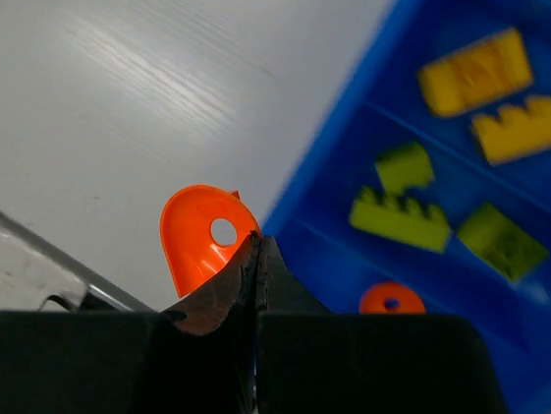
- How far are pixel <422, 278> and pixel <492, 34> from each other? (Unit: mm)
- 163 mm
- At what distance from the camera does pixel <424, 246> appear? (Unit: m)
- 0.260 m
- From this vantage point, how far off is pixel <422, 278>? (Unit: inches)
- 10.4 in
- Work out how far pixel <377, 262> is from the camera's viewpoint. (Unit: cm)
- 25.0 cm
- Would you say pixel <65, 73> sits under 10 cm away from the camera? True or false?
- false
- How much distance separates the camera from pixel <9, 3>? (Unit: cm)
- 30.1 cm
